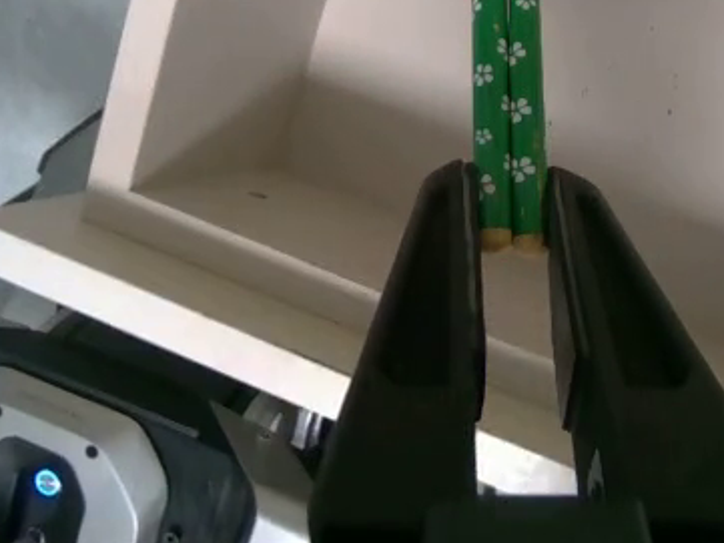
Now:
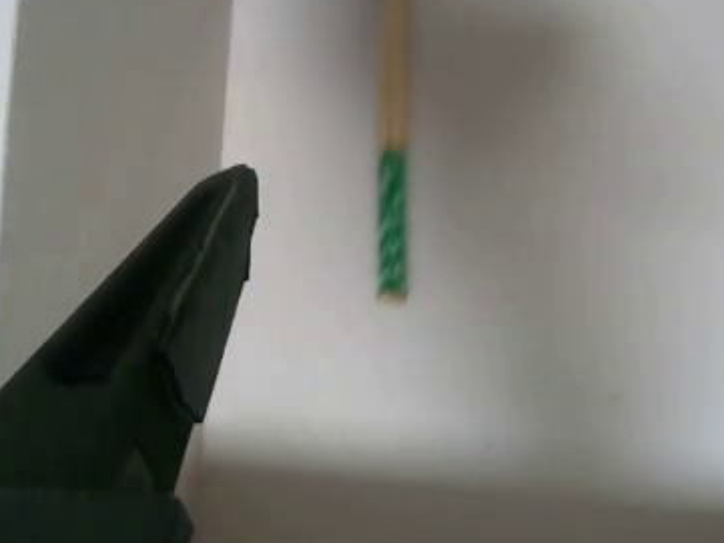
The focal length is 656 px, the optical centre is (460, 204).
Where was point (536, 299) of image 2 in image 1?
[634, 12]
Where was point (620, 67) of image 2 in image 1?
out of view
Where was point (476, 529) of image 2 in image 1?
hidden
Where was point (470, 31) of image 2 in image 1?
out of view
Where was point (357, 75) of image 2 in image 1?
out of view
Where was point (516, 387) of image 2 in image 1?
[591, 84]
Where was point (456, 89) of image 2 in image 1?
out of view
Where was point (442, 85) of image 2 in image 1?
out of view
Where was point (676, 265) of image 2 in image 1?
out of view
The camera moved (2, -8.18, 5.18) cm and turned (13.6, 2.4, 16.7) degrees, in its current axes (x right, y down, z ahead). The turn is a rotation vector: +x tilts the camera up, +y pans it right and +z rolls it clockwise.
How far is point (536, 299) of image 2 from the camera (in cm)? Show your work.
Match in image 1: (634, 12)
Lens distortion: small
With the camera's turn undone = (634, 12) rotated by (-13.6, -2.4, -16.7) degrees = (561, 137)
Shift in y = 137 − 299 = -162 px
Pixels from centre = 137 − 204 = -67 px
Depth = (focal length × move down − pixels from centre × move ahead) ÷ shift = (656 × (-8.18) − (-67) × 5.18) ÷ (-162) = (-5366.08 − (-347.06)) ÷ (-162) = -5019.02 ÷ (-162) = 31.0 cm
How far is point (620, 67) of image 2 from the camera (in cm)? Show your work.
Match in image 1: out of view, so can't triangulate
Depth ≈ 30.4 cm
